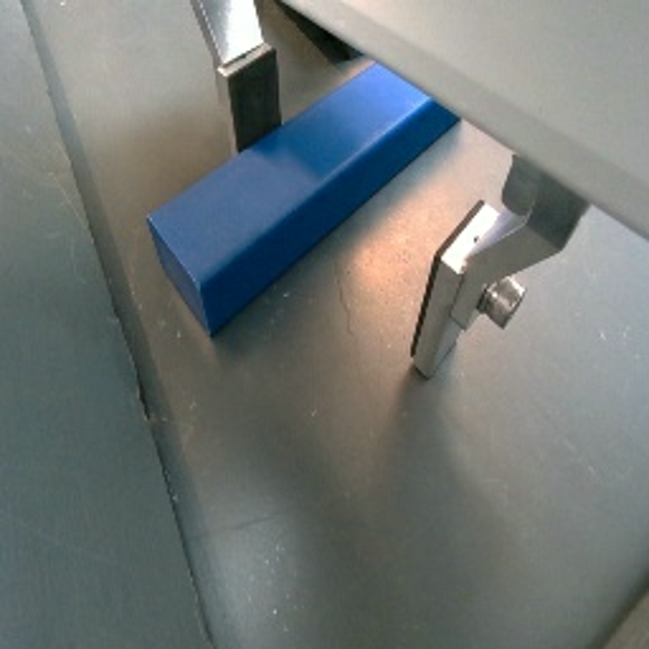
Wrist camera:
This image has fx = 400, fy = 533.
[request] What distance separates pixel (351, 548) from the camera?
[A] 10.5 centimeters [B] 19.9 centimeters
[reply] [A]
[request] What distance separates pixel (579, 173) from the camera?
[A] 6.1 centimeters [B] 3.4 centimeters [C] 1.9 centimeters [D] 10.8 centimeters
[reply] [A]
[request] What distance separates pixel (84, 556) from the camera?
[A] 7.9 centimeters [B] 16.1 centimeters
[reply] [A]
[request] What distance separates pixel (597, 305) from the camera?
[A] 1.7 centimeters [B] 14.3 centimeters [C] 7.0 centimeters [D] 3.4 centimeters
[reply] [B]
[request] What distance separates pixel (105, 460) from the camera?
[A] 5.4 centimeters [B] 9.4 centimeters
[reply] [B]
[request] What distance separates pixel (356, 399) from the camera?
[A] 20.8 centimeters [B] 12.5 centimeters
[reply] [B]
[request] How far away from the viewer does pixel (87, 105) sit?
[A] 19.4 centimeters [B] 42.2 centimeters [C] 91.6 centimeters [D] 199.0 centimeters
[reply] [A]
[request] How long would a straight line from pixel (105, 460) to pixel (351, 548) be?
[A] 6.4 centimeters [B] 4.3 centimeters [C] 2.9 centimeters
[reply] [A]
